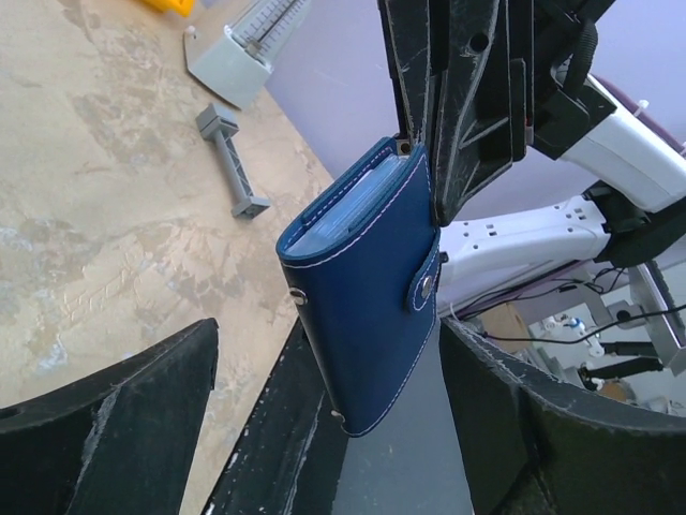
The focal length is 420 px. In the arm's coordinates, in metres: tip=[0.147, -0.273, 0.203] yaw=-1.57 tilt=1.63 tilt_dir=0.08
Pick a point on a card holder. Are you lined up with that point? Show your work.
Card holder: at (360, 274)
Spot straight below the gripper: (326, 329)
Error right in the image ~ -0.014 m (measured in the arm's xy plane; from this camera angle, the point appears right of the landing spot)
Error up in the image ~ 0.000 m
Image right, in the arm's axes = (cos(yaw), sin(yaw)) = (cos(-1.57), sin(-1.57)) = (0.001, -1.000)
Image up, in the arm's axes = (-sin(yaw), cos(yaw)) = (1.000, 0.001)
Move = error right * image right + error up * image up = -0.014 * (0.001, -1.000) + 0.000 * (1.000, 0.001) = (0.000, 0.014) m
Target = tip + move = (0.147, -0.273) + (0.000, 0.014) = (0.147, -0.259) m
Length of the move = sqrt(0.000**2 + 0.014**2) = 0.014 m
Lined up (within 0.02 m)? 0.014 < 0.02, so yes
